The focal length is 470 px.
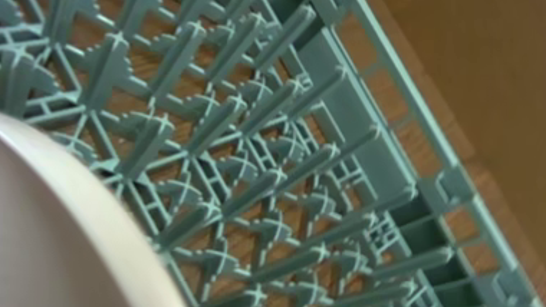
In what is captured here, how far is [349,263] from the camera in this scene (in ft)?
1.222

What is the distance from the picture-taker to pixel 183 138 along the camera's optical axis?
1.171ft

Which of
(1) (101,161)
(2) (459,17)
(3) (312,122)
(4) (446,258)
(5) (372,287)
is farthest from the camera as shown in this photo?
(2) (459,17)

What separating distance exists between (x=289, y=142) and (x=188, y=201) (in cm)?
10.3

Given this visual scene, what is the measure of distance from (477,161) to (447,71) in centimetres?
11.9

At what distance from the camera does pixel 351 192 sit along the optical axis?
0.424m

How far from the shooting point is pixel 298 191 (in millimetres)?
395

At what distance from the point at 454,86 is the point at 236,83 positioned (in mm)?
302

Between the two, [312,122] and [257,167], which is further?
[312,122]

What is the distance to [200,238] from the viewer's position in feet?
1.088

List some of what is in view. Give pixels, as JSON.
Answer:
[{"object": "grey rack", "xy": [311, 182]}]

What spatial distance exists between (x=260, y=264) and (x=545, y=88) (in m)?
0.380

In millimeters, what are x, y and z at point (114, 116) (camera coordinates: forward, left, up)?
(321, 107, 24)

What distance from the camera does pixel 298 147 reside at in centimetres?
38.9

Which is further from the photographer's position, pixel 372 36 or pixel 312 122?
pixel 312 122

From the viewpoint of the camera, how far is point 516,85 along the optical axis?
20.62 inches

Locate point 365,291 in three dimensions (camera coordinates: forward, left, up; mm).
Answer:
(354, -73, -108)

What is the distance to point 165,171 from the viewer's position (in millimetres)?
339
